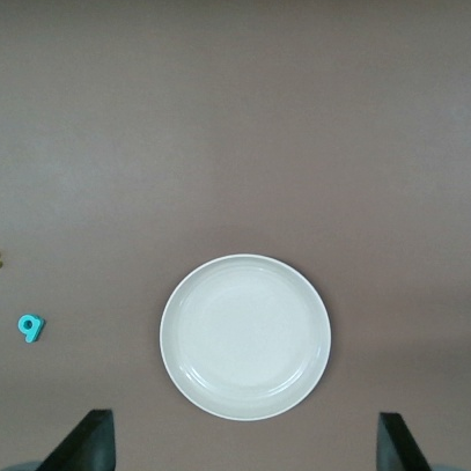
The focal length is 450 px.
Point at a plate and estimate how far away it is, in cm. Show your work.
Position in the image: (244, 322)
Edge pixels: (160, 337), (330, 337)
Apparent size = 330 - 160 = 170 px
True size ≈ 19.9 cm
Distance = focal length · true size / apparent size = 450 · 19.9 / 170 = 52.7 cm
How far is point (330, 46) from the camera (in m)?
0.510
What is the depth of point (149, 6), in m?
0.508
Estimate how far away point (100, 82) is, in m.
0.517
